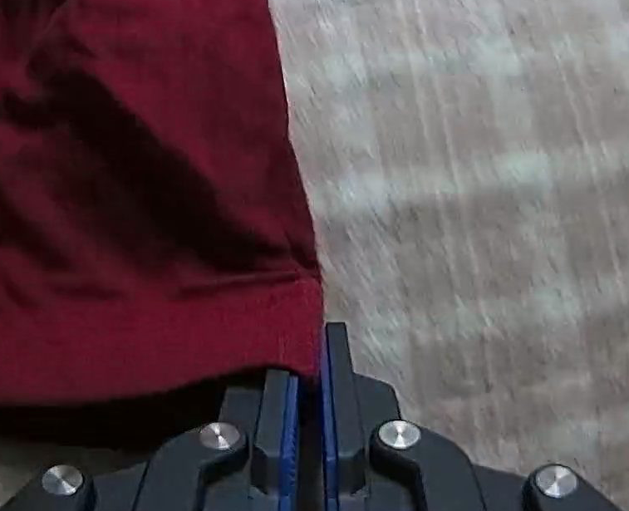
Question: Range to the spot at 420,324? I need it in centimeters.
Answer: Approx. 15.0 centimeters

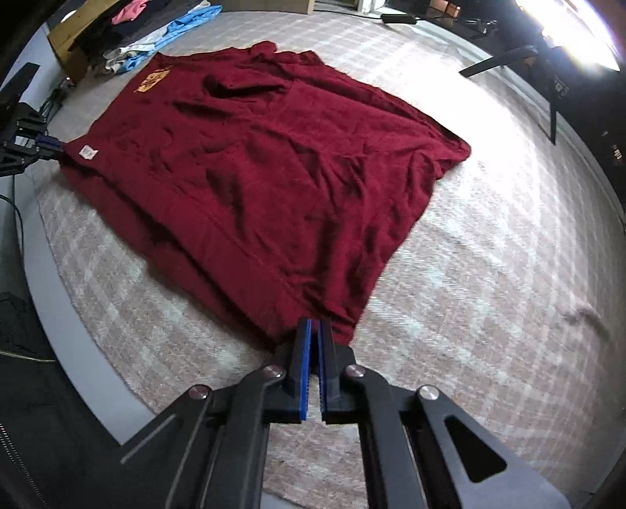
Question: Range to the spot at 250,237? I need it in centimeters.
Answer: Approx. 14.9 centimeters

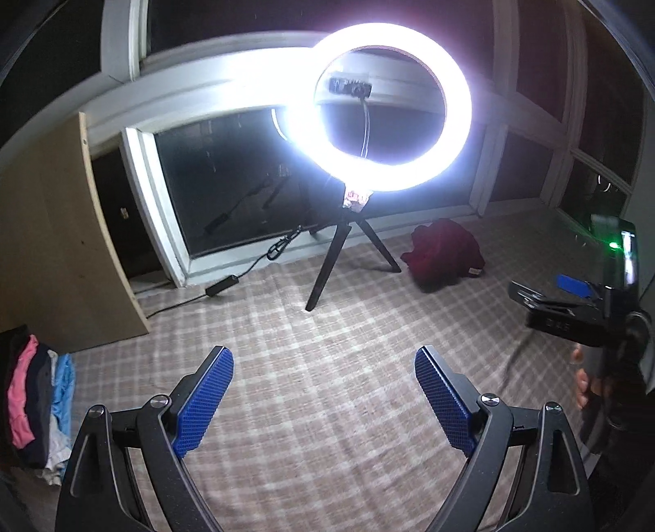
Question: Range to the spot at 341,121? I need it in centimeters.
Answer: Approx. 35.6 centimeters

